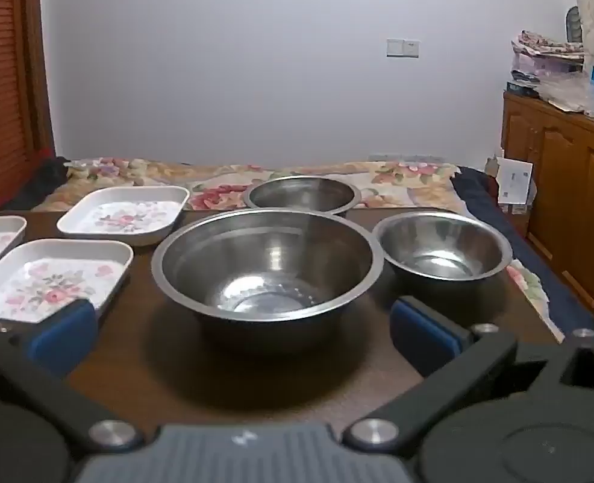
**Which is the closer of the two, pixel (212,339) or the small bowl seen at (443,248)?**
It looks like pixel (212,339) is nearer.

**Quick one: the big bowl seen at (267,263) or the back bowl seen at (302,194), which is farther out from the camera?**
The back bowl sits farther back.

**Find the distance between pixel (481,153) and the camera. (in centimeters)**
Roughly 221 centimeters.

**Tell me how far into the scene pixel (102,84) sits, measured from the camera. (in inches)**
Close to 82 inches.

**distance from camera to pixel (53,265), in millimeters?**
Estimated at 388 millimeters.

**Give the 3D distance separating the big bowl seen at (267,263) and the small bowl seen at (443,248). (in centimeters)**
Roughly 17 centimeters.

